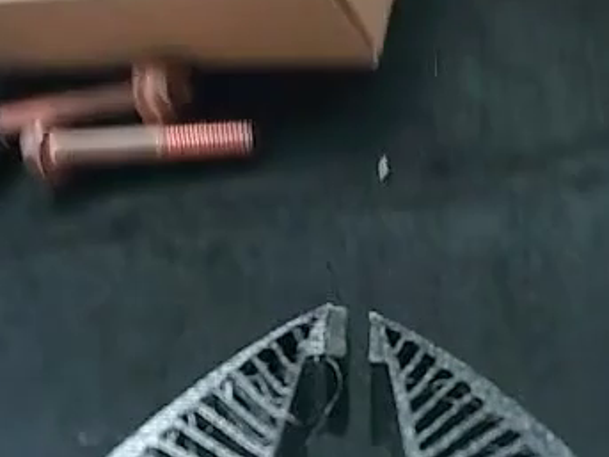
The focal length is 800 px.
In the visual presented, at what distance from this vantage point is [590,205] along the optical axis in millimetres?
182

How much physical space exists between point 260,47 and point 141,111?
42 mm

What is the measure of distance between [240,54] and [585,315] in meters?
0.131

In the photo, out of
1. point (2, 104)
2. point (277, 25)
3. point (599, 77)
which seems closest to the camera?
point (599, 77)

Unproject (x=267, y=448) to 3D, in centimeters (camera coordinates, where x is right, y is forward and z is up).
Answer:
(-0.5, 10.2, -2.7)

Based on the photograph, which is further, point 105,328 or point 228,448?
point 105,328

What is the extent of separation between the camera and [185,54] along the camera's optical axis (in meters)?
0.253

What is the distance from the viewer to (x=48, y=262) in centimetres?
26.5

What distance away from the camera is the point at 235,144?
24.1 centimetres

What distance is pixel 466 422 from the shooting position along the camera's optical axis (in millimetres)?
104

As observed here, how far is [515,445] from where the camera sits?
9.8 centimetres

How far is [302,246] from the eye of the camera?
8.65 inches

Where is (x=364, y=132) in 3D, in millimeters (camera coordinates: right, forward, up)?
(17, 224, 27)

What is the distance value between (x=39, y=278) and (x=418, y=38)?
0.459 ft

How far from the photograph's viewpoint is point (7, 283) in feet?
0.888

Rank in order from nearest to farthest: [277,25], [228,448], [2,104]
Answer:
[228,448]
[277,25]
[2,104]

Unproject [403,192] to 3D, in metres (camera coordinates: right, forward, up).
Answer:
(0.026, 0.210, 0.009)

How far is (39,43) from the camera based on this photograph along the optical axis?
263mm

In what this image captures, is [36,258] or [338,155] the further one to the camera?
[36,258]

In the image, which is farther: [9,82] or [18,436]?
[9,82]

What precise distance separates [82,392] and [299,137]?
0.095 metres

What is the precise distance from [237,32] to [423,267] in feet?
0.299

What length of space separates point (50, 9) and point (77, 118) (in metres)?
0.034
